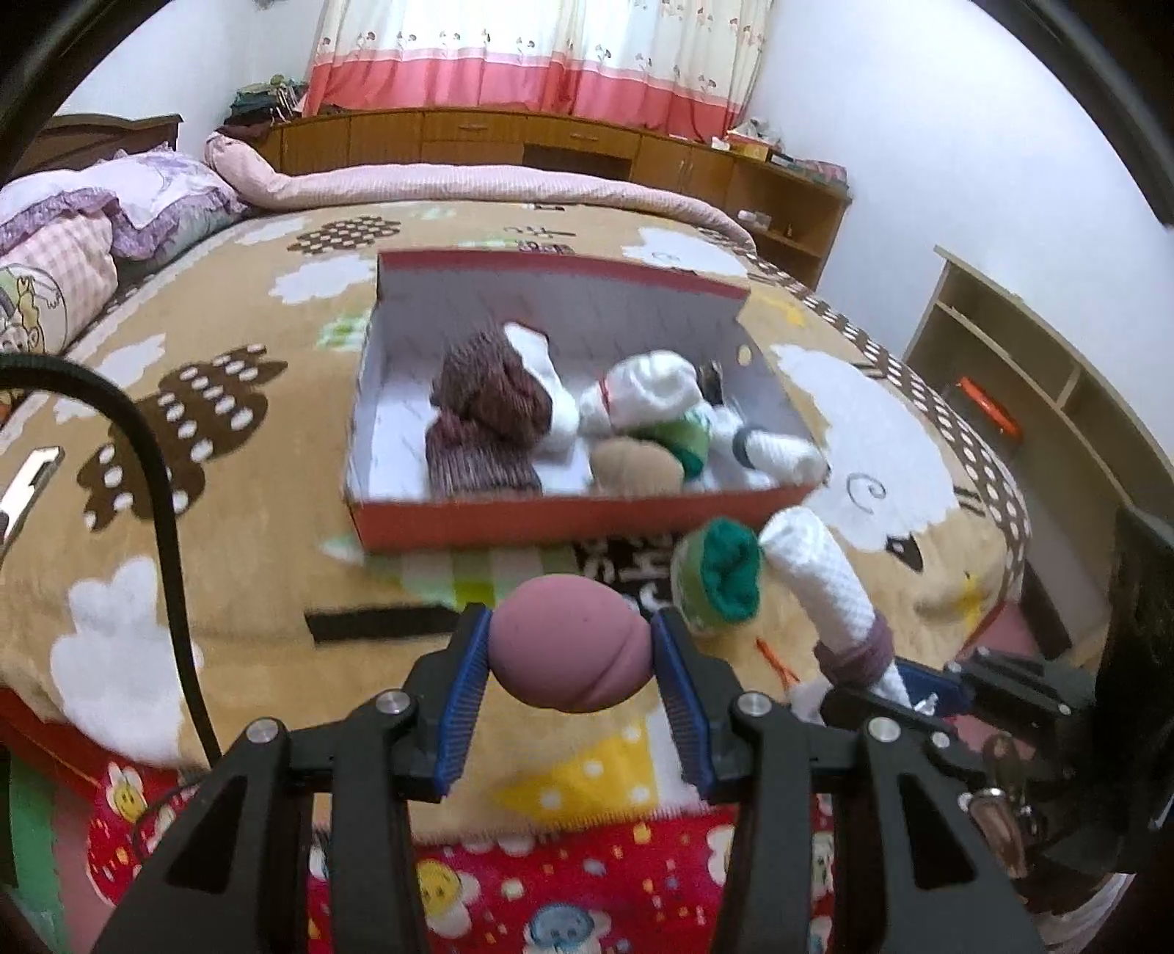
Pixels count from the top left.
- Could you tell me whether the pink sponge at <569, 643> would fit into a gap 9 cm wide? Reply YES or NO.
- YES
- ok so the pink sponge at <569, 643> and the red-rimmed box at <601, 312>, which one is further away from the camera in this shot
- the red-rimmed box
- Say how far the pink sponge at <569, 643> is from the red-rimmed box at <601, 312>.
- approx. 275 mm
